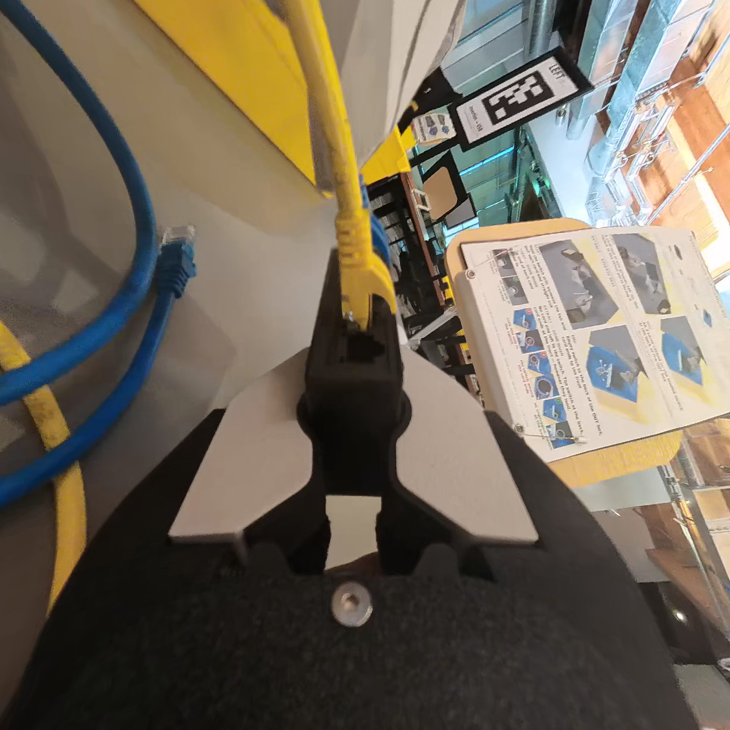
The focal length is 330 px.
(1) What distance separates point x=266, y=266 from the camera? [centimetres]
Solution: Somewhere near 23.2 centimetres.
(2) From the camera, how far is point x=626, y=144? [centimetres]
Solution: Roughly 378.9 centimetres.
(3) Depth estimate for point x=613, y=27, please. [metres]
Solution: Estimated at 3.448 metres.
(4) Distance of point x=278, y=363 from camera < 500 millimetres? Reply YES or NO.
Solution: YES.
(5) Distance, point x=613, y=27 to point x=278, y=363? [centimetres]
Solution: My estimate is 524.0 centimetres.
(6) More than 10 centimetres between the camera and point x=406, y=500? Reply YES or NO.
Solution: NO.
